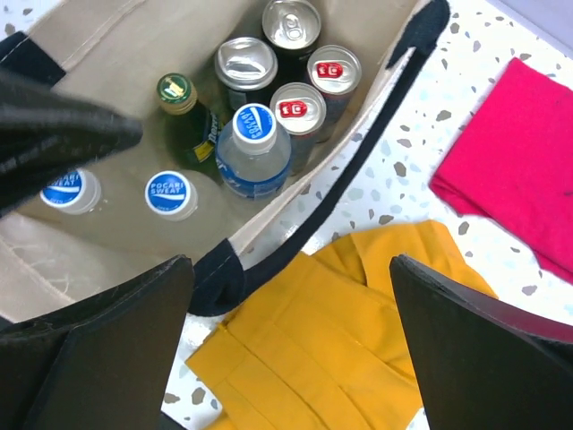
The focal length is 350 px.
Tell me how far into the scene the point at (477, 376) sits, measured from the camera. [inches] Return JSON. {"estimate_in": 3.1}
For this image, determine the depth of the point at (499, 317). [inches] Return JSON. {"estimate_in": 3.1}
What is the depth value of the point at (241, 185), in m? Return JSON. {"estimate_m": 0.292}
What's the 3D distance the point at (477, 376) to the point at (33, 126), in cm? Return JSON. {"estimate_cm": 12.6}
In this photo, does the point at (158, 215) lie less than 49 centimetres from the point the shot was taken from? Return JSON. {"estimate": true}
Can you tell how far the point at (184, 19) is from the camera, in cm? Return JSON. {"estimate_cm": 25.1}
